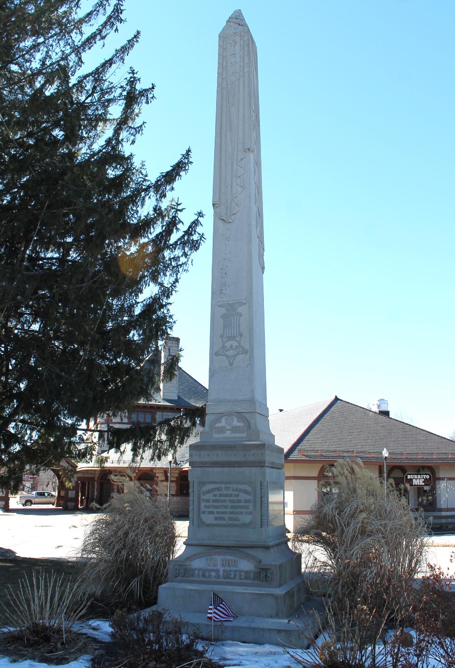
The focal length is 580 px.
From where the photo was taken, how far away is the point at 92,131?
38.2 feet

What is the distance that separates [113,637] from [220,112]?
7.06 metres

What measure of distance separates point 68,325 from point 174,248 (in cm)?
301

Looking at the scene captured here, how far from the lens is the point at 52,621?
5676mm

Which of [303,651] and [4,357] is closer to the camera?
[303,651]

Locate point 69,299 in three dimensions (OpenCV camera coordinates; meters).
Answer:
(-2.74, -0.61, 10.00)

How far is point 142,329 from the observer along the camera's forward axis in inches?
434

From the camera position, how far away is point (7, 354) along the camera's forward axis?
10.4 m

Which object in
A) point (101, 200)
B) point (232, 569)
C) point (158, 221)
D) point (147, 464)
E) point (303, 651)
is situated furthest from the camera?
point (147, 464)

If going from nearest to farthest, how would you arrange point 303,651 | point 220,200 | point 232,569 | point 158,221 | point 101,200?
point 303,651 → point 232,569 → point 220,200 → point 101,200 → point 158,221

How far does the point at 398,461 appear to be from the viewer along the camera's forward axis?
25094 millimetres

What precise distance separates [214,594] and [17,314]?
7037 mm

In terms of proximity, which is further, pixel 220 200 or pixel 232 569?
pixel 220 200

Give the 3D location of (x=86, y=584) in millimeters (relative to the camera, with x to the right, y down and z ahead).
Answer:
(-1753, 3115, 7148)

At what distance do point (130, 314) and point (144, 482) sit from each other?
67.4ft

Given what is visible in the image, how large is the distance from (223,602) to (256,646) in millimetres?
512

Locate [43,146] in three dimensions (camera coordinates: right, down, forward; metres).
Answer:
(-3.22, -3.27, 10.04)

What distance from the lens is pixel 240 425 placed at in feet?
23.9

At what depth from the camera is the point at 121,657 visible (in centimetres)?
498

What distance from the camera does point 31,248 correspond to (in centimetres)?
1055

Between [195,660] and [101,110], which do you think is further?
[101,110]

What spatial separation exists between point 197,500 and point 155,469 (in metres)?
26.0

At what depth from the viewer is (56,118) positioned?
1041 centimetres
